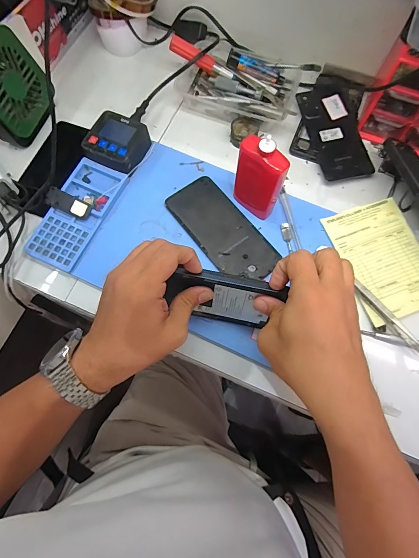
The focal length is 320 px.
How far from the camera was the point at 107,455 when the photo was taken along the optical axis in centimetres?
46.4

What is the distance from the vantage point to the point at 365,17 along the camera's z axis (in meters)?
0.43

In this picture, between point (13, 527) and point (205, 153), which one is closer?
point (13, 527)

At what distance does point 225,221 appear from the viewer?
1.340 ft

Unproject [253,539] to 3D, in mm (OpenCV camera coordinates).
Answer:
(42, 245, 297)

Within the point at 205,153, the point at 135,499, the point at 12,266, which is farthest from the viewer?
the point at 205,153

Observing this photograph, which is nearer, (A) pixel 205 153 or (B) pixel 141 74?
(A) pixel 205 153

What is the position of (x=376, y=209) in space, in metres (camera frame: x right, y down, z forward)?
(0.223, -0.093, 0.421)

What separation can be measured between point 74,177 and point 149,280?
9.49 inches

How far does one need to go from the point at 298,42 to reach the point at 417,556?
2.014 feet

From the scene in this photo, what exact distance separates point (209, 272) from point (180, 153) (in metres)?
0.22

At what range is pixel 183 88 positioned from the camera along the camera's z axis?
1.572 feet

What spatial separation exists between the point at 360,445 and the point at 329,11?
53.3 centimetres

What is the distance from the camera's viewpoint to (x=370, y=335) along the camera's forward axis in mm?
375

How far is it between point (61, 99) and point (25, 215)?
21.4 cm

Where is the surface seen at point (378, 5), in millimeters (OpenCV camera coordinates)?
(221, -357, 412)

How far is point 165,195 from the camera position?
0.42 m

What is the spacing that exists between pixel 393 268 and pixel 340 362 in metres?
0.21

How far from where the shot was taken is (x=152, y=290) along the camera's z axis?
0.882 feet

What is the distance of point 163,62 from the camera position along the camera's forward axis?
0.55 metres

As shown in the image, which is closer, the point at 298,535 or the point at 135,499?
the point at 135,499

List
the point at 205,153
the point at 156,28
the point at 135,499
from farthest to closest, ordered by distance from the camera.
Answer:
the point at 156,28 → the point at 205,153 → the point at 135,499

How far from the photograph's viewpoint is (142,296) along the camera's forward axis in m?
0.27
